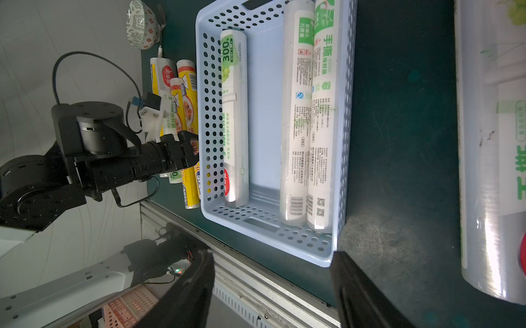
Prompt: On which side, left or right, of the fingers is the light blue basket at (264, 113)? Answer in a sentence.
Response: For the light blue basket at (264, 113), it's left.

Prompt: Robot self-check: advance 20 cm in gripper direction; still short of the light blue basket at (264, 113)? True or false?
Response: True.

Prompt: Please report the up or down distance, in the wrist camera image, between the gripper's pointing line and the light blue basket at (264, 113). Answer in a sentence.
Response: It's 0.5 cm up.

